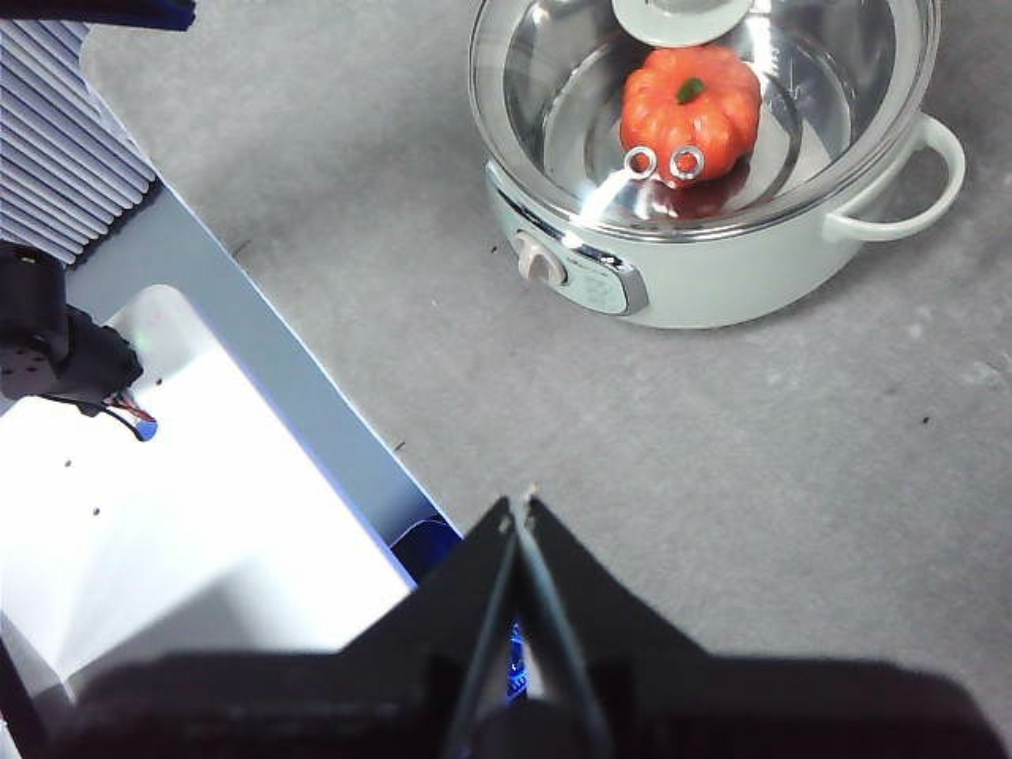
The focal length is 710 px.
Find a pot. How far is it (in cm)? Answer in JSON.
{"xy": [712, 236], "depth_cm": 34.1}
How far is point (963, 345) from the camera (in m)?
0.425
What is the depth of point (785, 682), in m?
0.056
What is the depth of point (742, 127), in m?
0.397
